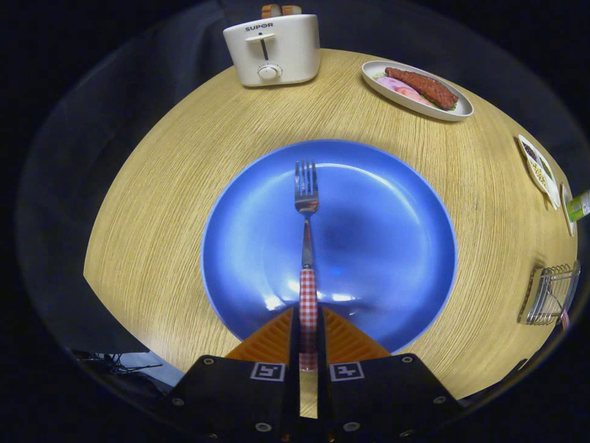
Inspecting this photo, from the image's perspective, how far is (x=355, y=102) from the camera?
0.235 m

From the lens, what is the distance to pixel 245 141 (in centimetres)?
22.5

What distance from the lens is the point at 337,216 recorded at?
0.174 meters

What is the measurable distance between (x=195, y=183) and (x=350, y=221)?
17.7cm

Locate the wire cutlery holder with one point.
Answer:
(550, 294)

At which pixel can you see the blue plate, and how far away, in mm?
(389, 247), 160 mm

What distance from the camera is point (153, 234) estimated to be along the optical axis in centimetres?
19.7

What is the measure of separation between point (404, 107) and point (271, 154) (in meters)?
0.232

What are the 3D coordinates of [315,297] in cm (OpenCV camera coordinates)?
(1.5, 6.5, 14.1)

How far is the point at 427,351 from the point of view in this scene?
12.5 centimetres

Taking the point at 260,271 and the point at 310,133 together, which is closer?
the point at 260,271

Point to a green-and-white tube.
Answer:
(582, 205)

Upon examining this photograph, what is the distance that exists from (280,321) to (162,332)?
163mm

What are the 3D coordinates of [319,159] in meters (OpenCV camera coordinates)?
(0.023, -0.069, 0.187)

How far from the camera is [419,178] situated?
0.155 m

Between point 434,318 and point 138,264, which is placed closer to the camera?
point 434,318

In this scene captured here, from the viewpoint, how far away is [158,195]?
0.214m

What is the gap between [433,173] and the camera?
184mm

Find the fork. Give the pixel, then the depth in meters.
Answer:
(306, 247), 0.163 meters

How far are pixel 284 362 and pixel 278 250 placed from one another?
0.108m

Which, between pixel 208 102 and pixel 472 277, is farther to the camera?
pixel 208 102
